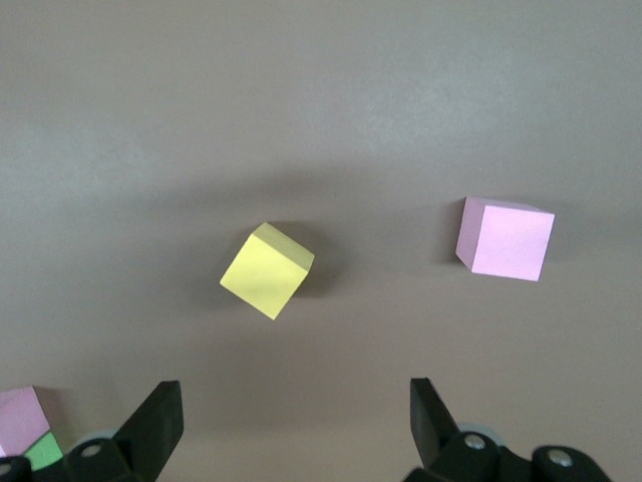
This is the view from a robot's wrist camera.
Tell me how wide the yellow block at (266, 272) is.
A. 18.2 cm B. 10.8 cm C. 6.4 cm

C

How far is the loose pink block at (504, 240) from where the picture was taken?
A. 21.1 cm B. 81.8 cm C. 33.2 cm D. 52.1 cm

C

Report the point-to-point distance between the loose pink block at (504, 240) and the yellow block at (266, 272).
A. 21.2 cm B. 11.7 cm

A

